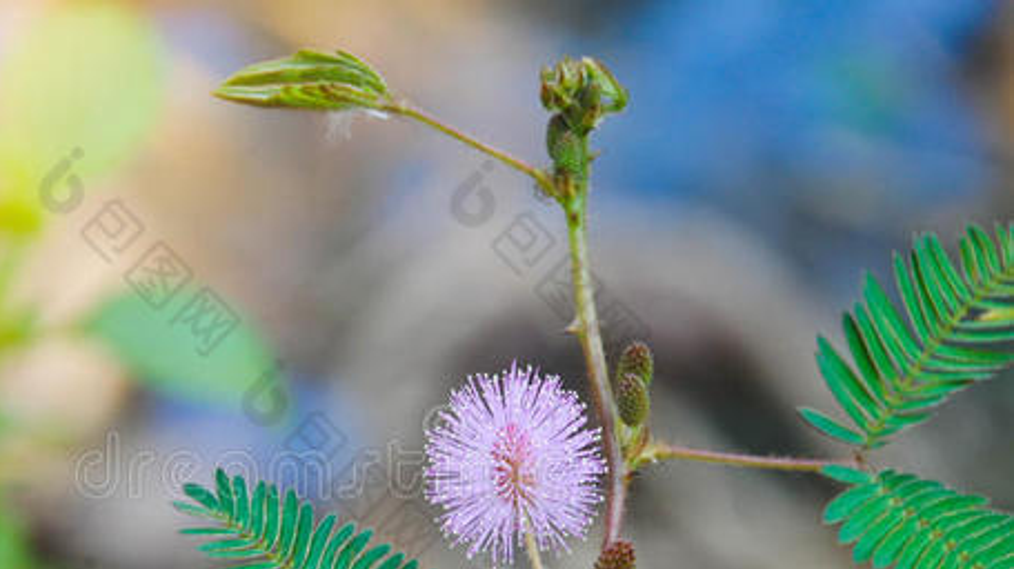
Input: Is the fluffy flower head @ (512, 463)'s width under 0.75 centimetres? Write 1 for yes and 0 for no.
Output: 0
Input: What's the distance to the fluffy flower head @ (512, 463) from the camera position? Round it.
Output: 0.22 metres
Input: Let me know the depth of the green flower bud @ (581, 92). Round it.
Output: 0.22 metres
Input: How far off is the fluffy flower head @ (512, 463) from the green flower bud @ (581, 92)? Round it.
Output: 0.04 metres
